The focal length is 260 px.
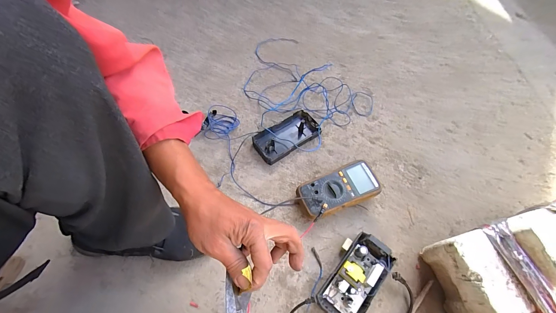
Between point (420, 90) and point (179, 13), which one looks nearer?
point (420, 90)

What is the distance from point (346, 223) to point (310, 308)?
188 mm

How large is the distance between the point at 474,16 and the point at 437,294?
3.126 feet

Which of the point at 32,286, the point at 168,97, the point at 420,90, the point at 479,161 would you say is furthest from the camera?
the point at 420,90

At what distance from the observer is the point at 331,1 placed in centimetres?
104.4

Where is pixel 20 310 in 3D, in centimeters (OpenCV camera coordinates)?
(-48.6, 29.0, 48.5)

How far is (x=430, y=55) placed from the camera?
849 millimetres

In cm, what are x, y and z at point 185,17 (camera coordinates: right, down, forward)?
(-33.6, -50.5, 93.2)

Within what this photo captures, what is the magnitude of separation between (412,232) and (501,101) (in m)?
0.511

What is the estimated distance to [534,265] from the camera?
390 millimetres

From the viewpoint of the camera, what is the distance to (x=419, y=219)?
0.590 metres

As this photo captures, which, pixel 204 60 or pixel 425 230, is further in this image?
pixel 204 60

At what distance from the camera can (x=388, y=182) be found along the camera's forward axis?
632 mm

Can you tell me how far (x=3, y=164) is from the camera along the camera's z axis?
7.48 inches

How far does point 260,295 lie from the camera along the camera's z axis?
1.688 ft

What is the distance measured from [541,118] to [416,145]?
14.97 inches

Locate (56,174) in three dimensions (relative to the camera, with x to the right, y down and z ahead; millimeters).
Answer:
(-188, 15, 217)

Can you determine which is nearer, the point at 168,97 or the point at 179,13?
the point at 168,97

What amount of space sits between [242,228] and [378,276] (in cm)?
35.2

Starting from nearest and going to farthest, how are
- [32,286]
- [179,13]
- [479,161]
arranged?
[32,286] → [479,161] → [179,13]

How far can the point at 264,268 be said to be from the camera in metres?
0.283

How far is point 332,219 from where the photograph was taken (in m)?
0.585

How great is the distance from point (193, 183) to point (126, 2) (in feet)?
3.536
